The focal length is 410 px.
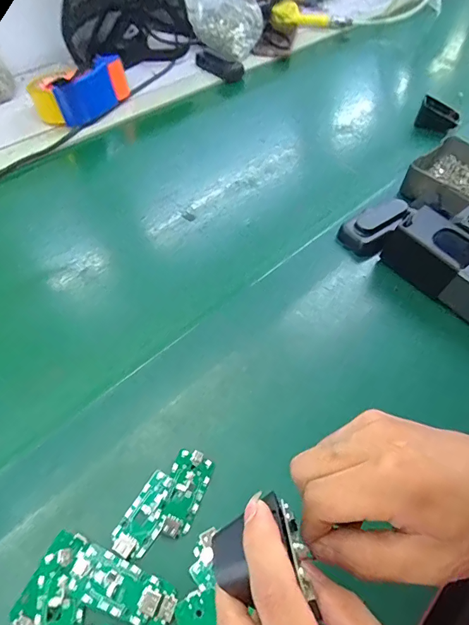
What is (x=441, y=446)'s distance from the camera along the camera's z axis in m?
0.211

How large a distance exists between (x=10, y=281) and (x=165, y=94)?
54.1 cm

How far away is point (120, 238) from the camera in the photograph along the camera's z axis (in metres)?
0.946

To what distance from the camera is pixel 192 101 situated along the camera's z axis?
2.643ft

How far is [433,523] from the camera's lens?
0.613 feet

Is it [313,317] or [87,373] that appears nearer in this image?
[313,317]

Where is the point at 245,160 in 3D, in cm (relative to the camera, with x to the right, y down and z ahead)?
(1.7, -23.2, 62.9)

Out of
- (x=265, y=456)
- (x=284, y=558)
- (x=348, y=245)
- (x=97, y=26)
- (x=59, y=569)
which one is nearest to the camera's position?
(x=284, y=558)

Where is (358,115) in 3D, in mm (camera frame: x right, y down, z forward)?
(223, -357, 747)

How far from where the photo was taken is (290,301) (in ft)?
1.504

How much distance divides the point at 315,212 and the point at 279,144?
16.2 centimetres

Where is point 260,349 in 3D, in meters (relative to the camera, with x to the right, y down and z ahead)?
(0.026, 0.038, 0.419)

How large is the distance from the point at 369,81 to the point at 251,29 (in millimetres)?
269

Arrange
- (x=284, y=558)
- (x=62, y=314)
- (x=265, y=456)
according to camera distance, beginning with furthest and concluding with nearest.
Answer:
(x=62, y=314) > (x=265, y=456) > (x=284, y=558)

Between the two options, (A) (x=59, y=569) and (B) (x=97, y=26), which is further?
(B) (x=97, y=26)

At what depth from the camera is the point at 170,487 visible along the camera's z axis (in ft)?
1.086

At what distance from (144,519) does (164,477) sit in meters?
0.034

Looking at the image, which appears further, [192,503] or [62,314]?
[62,314]

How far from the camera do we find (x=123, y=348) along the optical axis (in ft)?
3.340

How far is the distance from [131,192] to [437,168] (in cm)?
58.1

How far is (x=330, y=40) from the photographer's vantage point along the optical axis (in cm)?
94.6

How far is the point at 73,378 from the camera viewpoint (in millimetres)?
1014

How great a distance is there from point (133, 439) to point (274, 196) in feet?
1.268
